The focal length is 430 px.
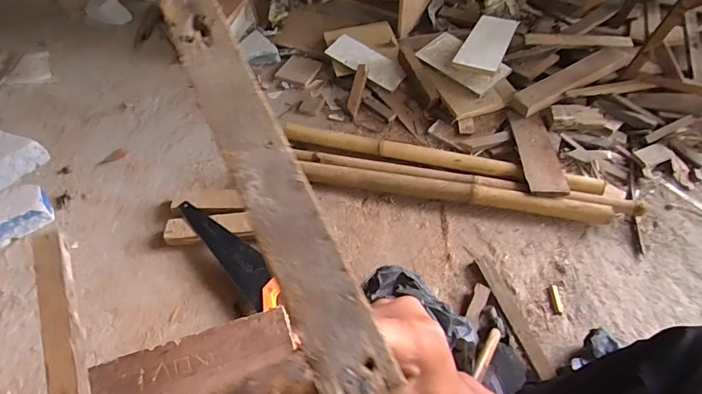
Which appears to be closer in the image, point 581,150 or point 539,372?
point 539,372

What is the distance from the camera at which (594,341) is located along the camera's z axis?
32.11 inches

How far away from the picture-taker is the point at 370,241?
97.7 cm

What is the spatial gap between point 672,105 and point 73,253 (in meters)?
1.52

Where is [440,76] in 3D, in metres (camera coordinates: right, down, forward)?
(0.257, -0.345, 1.214)

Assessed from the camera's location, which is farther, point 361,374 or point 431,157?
point 431,157

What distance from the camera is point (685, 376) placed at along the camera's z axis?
1.406ft

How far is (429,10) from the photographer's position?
1531mm

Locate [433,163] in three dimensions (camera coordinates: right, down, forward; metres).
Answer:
(0.216, -0.087, 1.108)

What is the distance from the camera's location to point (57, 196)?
1.06 meters

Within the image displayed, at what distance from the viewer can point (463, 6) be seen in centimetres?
152.9

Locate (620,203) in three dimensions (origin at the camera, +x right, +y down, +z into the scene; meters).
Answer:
(0.640, 0.014, 1.007)

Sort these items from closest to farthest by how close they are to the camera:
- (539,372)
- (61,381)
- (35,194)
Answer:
1. (61,381)
2. (539,372)
3. (35,194)

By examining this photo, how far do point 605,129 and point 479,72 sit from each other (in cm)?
37.0

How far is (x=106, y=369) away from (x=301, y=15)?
1.25 m

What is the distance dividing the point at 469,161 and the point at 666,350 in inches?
27.11

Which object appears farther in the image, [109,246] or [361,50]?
[361,50]

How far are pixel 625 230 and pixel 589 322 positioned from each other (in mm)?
276

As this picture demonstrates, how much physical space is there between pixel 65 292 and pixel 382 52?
1111 mm

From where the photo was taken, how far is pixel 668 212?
42.06 inches

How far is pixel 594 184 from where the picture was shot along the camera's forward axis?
40.30 inches

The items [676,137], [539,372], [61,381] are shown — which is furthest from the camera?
[676,137]

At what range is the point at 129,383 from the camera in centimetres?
58.9
